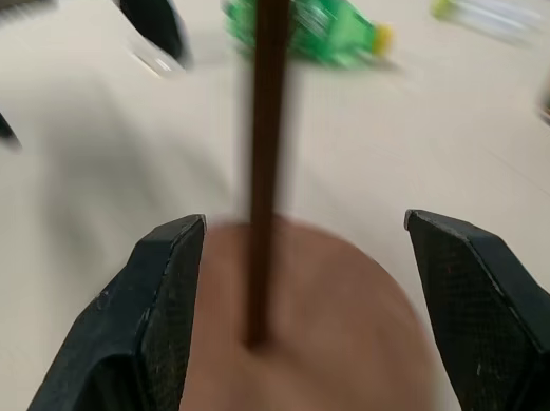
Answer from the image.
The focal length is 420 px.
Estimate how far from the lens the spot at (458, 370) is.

3.1 inches.

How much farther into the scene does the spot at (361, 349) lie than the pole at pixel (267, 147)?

3.0 inches.

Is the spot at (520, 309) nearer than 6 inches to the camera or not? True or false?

True.

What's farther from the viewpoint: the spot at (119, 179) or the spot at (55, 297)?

The spot at (119, 179).

